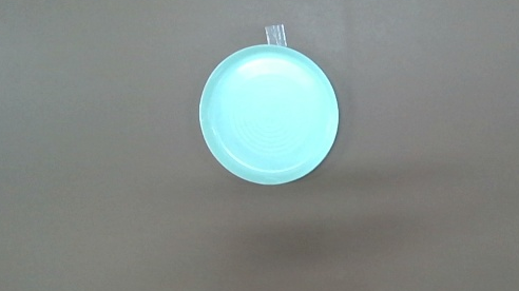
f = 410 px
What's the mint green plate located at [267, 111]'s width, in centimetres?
18.3
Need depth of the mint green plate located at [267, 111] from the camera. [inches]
21.6
